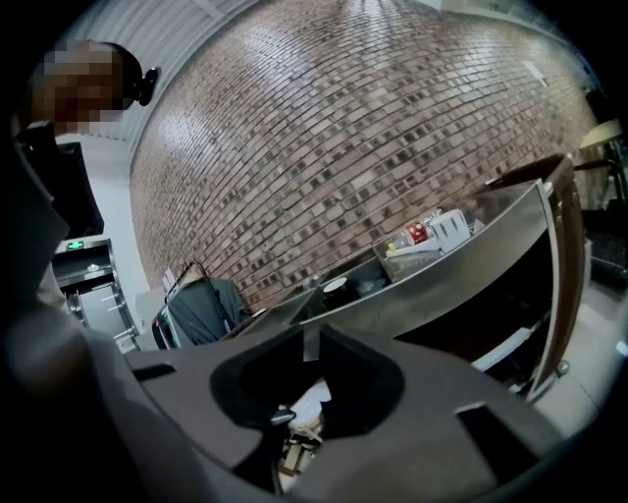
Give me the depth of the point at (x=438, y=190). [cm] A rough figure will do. About 53 cm from the camera.
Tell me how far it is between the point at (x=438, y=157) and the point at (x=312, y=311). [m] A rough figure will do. Roughly 0.83 m in a straight line.
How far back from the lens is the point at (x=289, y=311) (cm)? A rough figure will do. Depth: 48 cm.
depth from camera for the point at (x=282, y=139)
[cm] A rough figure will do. Maybe 70 cm.
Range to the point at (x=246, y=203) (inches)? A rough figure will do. Estimated at 32 in.
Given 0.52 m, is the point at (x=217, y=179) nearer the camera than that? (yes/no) no
